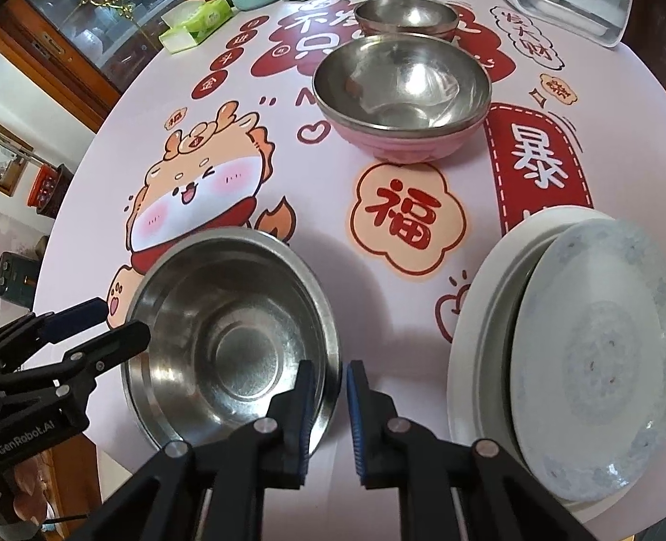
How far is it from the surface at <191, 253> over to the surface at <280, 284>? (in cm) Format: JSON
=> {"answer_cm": 6.0}
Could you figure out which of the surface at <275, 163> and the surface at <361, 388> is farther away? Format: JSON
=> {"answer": "surface at <275, 163>"}
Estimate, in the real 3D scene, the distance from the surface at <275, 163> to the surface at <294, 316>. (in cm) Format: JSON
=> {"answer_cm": 13.8}
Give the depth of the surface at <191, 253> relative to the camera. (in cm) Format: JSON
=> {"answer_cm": 16.5}
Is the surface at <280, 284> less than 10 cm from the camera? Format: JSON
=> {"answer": false}
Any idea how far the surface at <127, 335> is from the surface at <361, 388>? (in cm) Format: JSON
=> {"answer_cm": 12.2}
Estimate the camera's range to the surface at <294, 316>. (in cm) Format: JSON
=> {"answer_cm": 17.4}
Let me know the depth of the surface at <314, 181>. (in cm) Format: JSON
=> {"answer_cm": 22.1}
